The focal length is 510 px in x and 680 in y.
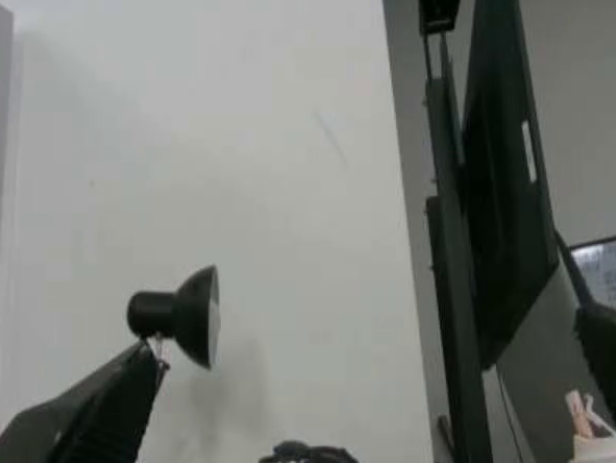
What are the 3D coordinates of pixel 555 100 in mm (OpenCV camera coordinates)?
(1345, -531, 2772)

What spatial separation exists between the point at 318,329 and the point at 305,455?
17.2 cm

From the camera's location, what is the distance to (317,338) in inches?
32.95

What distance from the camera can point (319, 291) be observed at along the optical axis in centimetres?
84.9

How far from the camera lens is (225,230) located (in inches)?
35.72

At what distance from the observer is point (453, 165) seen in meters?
0.946

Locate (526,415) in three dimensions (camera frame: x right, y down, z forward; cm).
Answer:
(84.4, 53.1, 188.9)

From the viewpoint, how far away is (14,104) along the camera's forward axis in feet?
3.480

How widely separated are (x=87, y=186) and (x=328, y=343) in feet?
1.715

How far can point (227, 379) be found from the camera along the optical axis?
867 mm

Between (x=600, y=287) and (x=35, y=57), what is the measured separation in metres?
2.463

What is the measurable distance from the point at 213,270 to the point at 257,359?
6.95 inches

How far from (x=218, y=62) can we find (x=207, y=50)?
30mm

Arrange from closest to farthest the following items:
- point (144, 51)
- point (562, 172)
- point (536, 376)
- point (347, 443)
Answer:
point (347, 443)
point (144, 51)
point (536, 376)
point (562, 172)

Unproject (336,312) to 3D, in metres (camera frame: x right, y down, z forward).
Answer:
(0.047, 0.102, 0.837)

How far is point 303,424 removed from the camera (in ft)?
2.702

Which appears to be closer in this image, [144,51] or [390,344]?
[390,344]

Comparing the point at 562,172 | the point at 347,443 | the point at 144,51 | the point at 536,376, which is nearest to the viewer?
the point at 347,443

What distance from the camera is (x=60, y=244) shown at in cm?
97.3

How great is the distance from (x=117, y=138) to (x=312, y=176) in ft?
1.282

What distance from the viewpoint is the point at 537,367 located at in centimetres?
175.6

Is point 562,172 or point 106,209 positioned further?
point 562,172

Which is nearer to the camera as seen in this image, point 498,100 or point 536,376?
point 498,100
